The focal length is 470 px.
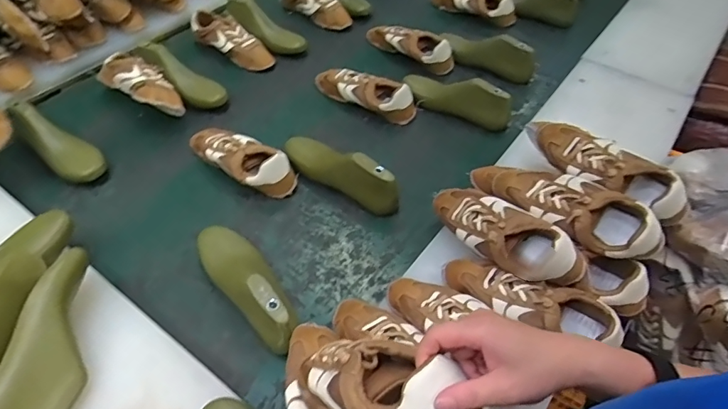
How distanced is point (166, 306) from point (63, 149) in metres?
0.383

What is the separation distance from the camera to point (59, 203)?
80.1 centimetres

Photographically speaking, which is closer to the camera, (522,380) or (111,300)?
(522,380)

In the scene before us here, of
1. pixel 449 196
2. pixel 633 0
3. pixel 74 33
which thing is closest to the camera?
pixel 449 196

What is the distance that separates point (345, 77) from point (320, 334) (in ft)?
1.904

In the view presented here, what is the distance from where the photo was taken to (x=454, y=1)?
1.296 meters

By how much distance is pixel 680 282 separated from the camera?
708 mm

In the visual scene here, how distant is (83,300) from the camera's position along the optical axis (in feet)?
2.048

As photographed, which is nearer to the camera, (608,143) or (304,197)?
(608,143)

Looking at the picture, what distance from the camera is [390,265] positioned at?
2.451ft

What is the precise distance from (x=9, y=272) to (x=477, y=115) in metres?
0.824

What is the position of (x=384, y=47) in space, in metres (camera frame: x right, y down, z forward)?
(0.049, -0.382, 1.146)

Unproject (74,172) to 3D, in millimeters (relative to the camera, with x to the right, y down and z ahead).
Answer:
(-503, -55, 818)

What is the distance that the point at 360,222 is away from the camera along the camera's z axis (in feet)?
2.664

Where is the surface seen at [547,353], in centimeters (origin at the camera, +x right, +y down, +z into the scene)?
(13.2, 10.8, 34.0)

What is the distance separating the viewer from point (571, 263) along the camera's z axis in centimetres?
60.1

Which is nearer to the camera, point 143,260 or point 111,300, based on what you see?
point 111,300

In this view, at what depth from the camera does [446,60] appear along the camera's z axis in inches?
42.75

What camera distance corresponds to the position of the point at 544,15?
4.229 feet

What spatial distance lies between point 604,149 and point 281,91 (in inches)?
26.79

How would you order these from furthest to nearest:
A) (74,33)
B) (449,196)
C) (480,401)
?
1. (74,33)
2. (449,196)
3. (480,401)

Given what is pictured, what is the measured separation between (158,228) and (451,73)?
0.727 metres

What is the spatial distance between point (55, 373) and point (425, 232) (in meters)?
0.549
